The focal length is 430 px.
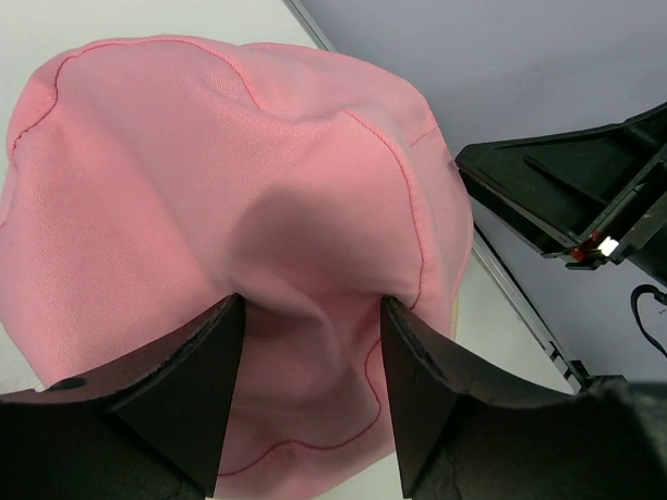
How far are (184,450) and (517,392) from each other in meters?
0.07

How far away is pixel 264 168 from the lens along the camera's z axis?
138 mm

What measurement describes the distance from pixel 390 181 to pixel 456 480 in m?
0.10

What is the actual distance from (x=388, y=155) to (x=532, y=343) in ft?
1.48

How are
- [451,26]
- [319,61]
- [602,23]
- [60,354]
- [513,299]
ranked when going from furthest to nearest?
[513,299] → [451,26] → [602,23] → [319,61] → [60,354]

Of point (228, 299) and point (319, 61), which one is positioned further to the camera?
point (319, 61)

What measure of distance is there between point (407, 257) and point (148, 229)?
0.10 m

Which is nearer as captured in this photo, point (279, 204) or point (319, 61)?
point (279, 204)

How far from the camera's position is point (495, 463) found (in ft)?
0.18

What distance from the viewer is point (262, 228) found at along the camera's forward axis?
0.14 m

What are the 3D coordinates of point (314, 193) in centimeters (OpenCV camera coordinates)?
(-0.6, -1.8, 13.7)

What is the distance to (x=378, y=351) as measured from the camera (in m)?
0.16

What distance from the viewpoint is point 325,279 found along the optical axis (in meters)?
0.15

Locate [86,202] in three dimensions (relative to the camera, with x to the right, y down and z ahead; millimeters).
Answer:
(-94, -18, 161)

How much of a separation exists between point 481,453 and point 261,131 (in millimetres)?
114

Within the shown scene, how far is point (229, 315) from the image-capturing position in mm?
127

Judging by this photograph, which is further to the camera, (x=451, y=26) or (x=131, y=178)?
(x=451, y=26)

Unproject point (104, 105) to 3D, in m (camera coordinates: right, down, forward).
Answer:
(-0.083, -0.053, 0.153)

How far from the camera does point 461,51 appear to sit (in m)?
0.46

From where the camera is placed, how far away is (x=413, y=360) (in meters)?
0.09

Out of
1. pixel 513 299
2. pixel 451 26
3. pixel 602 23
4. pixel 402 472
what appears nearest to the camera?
pixel 402 472

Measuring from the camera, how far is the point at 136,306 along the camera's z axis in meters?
0.16

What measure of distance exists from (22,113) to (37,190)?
0.03 meters
